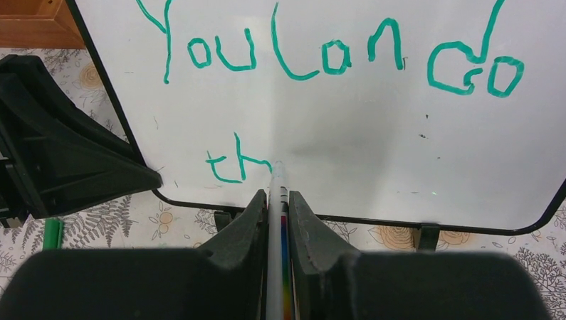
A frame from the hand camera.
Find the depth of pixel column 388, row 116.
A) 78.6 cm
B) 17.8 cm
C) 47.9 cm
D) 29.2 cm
B
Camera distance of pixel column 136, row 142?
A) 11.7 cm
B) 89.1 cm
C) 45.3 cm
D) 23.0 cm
D
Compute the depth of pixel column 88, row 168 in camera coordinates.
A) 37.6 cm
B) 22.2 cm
B
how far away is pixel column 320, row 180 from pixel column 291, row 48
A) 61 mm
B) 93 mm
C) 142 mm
B
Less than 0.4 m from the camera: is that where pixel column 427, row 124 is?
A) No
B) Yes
B
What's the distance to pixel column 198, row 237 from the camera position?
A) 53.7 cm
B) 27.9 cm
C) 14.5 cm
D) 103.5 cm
B
